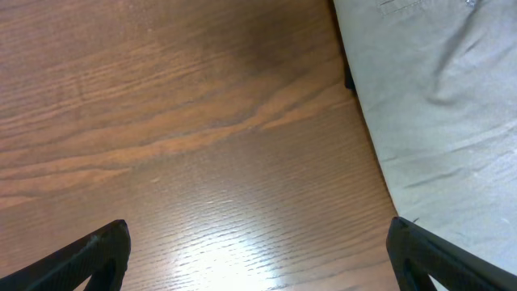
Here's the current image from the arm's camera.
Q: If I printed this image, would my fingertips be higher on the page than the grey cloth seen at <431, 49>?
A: No.
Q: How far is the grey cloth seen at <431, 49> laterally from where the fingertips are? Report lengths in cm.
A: Right 15.3 cm.
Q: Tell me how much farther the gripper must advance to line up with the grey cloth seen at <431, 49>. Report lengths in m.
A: 0.170 m.
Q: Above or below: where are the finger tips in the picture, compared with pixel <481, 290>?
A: Above.
